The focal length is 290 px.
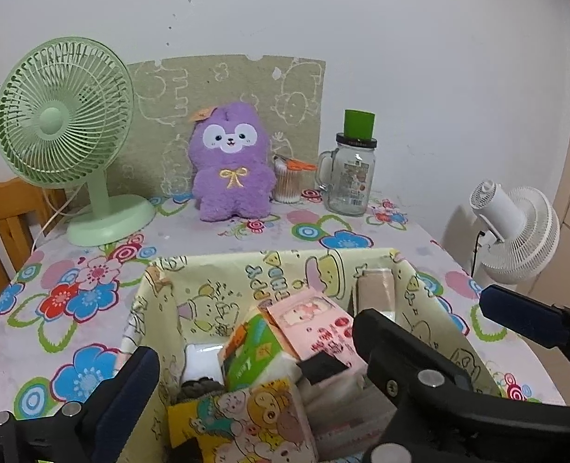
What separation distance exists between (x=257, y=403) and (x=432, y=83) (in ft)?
2.349

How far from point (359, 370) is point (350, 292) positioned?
9.1 cm

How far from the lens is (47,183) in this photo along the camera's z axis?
29.1 centimetres

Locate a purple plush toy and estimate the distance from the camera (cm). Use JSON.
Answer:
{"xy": [230, 163], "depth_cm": 43.8}

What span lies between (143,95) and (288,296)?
1.557 ft

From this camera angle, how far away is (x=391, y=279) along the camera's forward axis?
207 mm

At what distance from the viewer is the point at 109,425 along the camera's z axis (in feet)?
0.188

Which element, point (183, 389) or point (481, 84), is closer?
point (183, 389)

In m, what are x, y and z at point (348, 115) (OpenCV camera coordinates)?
(0.106, -0.193, 0.438)

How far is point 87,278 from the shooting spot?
1.002 feet

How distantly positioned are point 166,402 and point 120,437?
92mm

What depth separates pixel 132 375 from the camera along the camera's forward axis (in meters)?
0.079

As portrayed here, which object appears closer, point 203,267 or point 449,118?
point 203,267

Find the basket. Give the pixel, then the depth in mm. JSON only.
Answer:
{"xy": [156, 317], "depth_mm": 166}

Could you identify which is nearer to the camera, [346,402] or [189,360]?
[346,402]

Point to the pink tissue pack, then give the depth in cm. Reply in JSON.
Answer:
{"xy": [314, 331], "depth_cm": 15.7}

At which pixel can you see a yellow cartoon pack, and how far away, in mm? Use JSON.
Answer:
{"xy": [258, 428], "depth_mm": 111}

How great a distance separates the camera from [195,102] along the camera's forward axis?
485mm

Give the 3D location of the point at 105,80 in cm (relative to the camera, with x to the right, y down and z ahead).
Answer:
(-21.3, -19.5, 26.3)

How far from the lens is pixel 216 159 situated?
1.435 ft

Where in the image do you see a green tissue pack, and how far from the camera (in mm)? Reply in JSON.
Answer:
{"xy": [254, 354], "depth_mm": 160}

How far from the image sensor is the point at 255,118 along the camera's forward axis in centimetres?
48.6

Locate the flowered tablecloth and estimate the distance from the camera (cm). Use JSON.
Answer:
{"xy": [73, 298], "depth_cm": 27.0}
